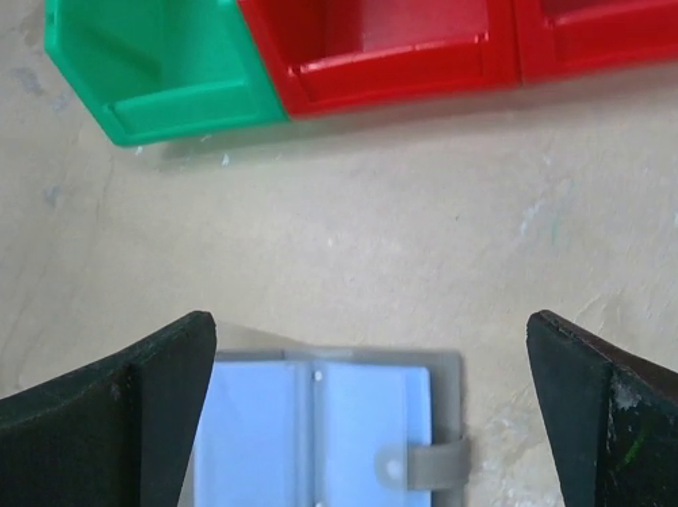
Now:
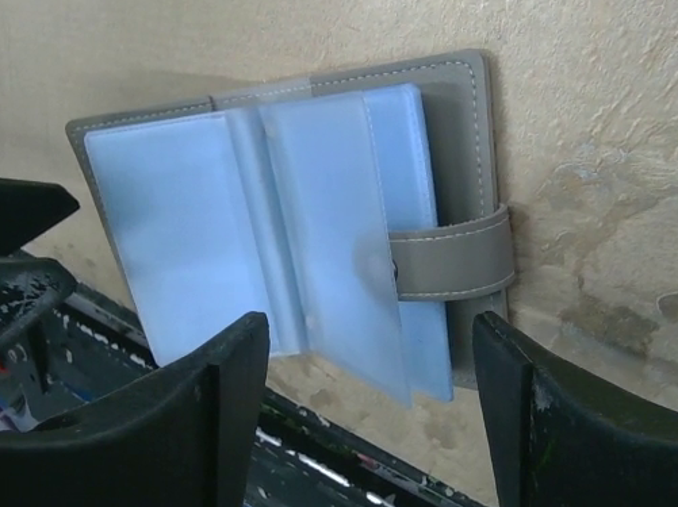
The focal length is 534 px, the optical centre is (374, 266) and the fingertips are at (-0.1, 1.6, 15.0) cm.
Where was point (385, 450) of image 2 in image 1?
out of view
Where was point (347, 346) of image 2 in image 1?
out of view
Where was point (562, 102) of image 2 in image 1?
[496, 385]
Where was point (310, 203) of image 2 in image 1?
[344, 424]
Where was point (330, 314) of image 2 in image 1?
[341, 502]
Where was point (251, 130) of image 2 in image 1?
[306, 375]
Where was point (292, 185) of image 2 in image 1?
[331, 412]
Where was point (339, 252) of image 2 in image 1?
[362, 458]
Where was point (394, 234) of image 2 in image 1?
[409, 447]
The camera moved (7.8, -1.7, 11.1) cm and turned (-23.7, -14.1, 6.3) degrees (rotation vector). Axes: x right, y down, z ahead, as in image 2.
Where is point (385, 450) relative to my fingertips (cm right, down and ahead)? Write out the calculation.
Same point in image 1: out of view, so can't triangulate
Depth by eye: about 22.0 cm
Right of the camera = (x - centre x) * depth / focal length = (385 - 374) * 22.0 / 534 = 0.5 cm
Down from the camera = (y - centre y) * depth / focal length = (450 - 266) * 22.0 / 534 = 7.6 cm
From the fingertips = (right, down, depth) - fingertips = (0.5, 7.6, 22.0) - (-0.1, 1.6, 15.0) = (0.6, 6.0, 7.0) cm
Between the fingers? no
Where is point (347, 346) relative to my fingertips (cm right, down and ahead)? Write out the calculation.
Same point in image 1: out of view, so can't triangulate
Depth by eye: about 18.5 cm
Right of the camera = (x - centre x) * depth / focal length = (347 - 374) * 18.5 / 534 = -0.9 cm
Down from the camera = (y - centre y) * depth / focal length = (346 - 266) * 18.5 / 534 = 2.8 cm
From the fingertips = (right, down, depth) - fingertips = (-0.9, 2.8, 18.5) - (-0.1, 1.6, 15.0) = (-0.8, 1.2, 3.5) cm
Between the fingers? no
